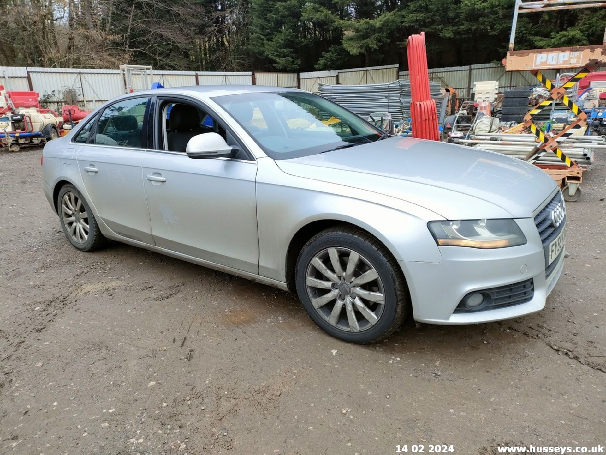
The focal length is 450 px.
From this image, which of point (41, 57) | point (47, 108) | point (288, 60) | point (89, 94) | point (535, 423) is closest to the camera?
point (535, 423)

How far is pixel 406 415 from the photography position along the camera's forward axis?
2.32m

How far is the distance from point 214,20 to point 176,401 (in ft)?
113

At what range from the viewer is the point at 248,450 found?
2156mm

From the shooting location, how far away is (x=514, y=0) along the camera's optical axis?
862 inches

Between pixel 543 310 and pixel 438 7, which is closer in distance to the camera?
pixel 543 310

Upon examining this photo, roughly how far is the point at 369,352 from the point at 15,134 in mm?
14401

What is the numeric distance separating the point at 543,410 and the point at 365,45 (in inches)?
1081

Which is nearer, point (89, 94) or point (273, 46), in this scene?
point (89, 94)

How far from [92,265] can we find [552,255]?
4071mm

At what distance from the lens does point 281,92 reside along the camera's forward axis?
402 cm

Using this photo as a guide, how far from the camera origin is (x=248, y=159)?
3.16 metres

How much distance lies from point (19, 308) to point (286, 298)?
219 cm

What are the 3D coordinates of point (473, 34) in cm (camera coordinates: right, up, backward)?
(972, 1096, -2567)

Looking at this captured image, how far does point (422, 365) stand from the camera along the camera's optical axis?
273 centimetres

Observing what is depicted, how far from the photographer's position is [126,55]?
84.9 ft

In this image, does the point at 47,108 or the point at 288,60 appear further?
the point at 288,60

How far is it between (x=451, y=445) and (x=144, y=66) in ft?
66.3

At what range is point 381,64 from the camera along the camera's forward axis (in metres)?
30.1

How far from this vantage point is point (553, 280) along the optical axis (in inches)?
111

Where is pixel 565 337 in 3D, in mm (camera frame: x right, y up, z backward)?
(1713, -719, -2943)

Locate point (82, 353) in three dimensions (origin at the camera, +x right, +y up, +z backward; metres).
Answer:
(-1.48, -0.84, -3.02)

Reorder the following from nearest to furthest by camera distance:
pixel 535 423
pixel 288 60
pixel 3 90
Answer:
1. pixel 535 423
2. pixel 3 90
3. pixel 288 60
